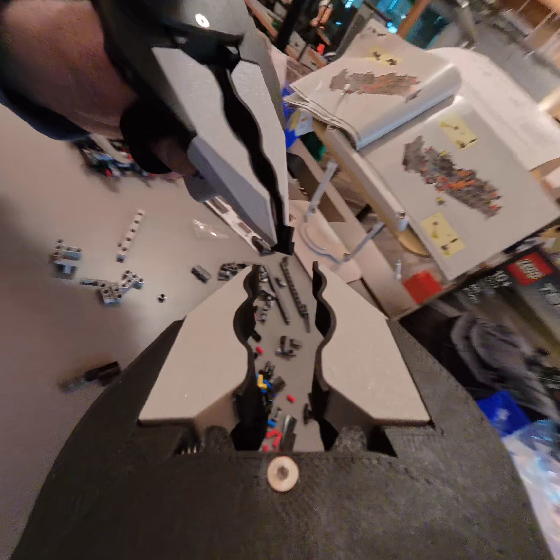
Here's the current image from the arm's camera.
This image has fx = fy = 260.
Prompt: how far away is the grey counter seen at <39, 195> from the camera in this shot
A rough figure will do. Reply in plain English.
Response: From the viewpoint of this photo, the grey counter seen at <39, 195> is 0.30 meters away.

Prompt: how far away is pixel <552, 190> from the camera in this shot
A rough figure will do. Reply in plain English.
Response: From the viewpoint of this photo, pixel <552, 190> is 4.86 meters away.

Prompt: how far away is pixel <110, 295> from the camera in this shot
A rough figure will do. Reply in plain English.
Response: From the viewpoint of this photo, pixel <110, 295> is 0.28 meters away.

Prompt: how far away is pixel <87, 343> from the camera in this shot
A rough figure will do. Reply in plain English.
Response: From the viewpoint of this photo, pixel <87, 343> is 0.24 meters away.

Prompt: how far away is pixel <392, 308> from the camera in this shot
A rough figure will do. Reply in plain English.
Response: From the viewpoint of this photo, pixel <392, 308> is 0.58 meters away.

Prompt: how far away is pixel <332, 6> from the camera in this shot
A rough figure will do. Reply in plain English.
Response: From the viewpoint of this photo, pixel <332, 6> is 4.04 meters away.

